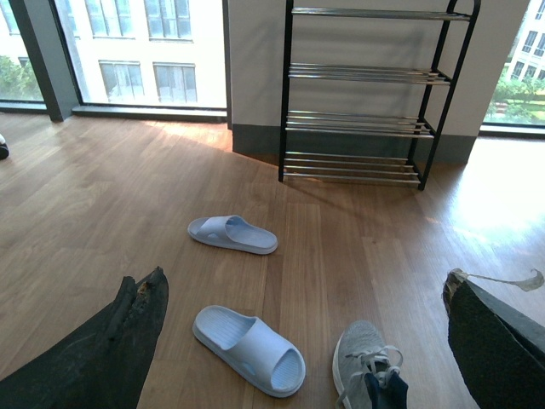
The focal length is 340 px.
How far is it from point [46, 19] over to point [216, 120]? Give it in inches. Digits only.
35.0

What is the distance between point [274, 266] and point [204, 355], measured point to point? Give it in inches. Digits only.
10.6

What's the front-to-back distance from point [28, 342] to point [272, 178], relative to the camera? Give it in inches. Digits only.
21.7

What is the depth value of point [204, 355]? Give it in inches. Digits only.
25.2

